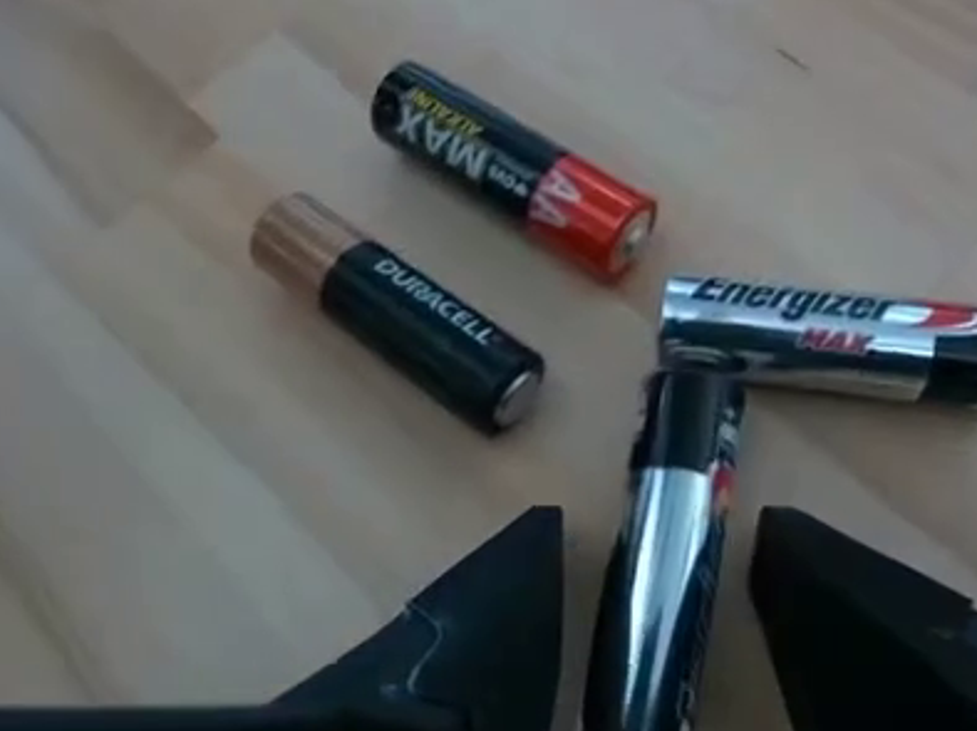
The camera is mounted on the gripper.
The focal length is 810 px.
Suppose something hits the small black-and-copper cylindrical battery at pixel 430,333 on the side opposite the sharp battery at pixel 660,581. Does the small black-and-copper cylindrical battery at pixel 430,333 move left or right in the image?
right
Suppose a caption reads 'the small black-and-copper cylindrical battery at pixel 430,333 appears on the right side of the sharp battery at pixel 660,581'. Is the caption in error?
yes
